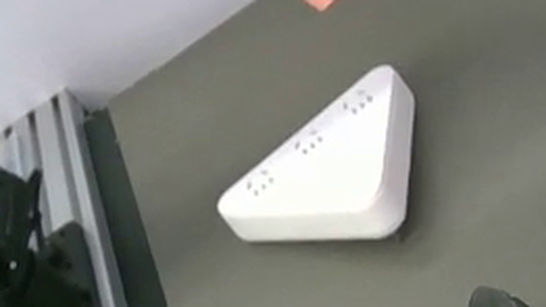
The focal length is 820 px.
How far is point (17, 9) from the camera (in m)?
0.779
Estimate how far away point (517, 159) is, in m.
0.487
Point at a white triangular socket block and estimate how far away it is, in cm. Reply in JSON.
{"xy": [336, 182], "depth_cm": 49.1}
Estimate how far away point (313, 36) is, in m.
0.668
